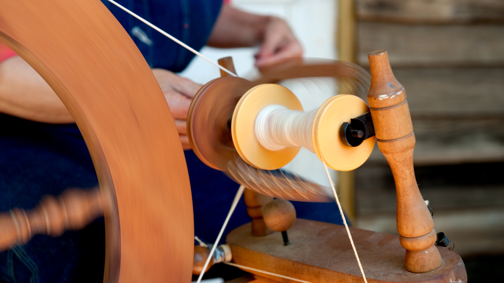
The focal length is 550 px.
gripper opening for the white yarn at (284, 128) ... 0.047 metres
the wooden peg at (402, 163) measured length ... 0.245 metres
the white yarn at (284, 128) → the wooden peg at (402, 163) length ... 0.136 metres
